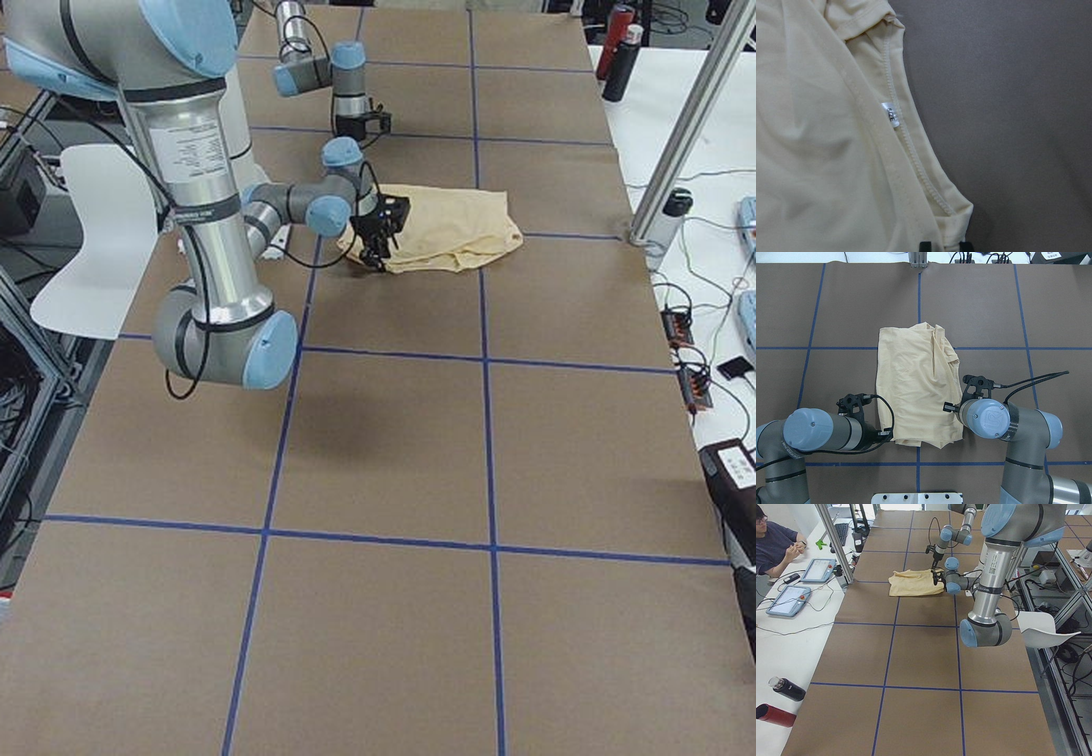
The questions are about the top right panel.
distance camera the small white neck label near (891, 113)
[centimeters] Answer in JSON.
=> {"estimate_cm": 18.2}
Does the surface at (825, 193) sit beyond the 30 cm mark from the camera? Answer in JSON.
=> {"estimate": false}
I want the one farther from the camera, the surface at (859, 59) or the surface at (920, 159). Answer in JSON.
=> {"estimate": "surface at (859, 59)"}
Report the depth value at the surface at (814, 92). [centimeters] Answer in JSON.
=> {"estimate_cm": 18.0}
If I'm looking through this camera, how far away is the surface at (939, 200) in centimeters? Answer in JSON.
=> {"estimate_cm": 16.3}
